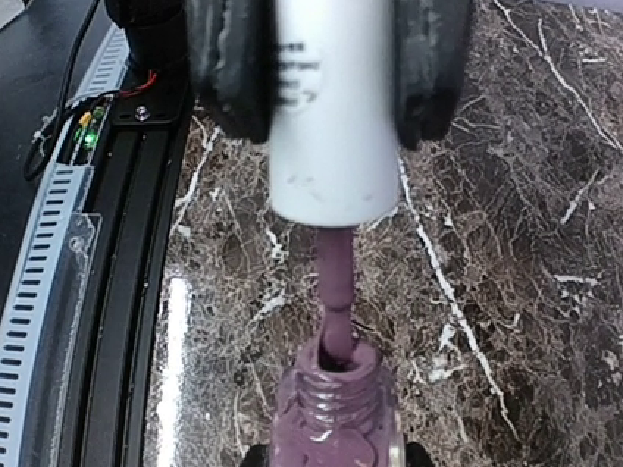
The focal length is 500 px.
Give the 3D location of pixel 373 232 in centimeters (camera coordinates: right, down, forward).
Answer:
(4.8, -0.1, 38.3)

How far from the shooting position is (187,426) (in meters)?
0.301

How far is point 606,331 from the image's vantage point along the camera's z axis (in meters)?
0.333

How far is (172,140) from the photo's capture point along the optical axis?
0.438 metres

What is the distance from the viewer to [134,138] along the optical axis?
434 mm

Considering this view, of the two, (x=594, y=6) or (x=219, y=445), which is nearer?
(x=219, y=445)

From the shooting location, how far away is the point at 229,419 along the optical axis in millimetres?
305

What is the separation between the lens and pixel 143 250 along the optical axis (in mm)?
373

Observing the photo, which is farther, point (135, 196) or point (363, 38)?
point (135, 196)

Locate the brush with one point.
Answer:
(334, 297)

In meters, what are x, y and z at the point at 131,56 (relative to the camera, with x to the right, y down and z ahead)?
(-0.182, -0.175, 0.461)

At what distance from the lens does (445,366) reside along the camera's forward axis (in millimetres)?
324

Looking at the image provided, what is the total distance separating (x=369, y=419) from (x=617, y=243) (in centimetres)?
39.5

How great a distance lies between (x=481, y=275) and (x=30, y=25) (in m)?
0.602

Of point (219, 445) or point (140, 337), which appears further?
point (140, 337)

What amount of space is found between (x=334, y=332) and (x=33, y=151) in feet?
1.455

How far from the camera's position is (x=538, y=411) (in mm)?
303

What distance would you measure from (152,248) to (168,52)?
0.203m
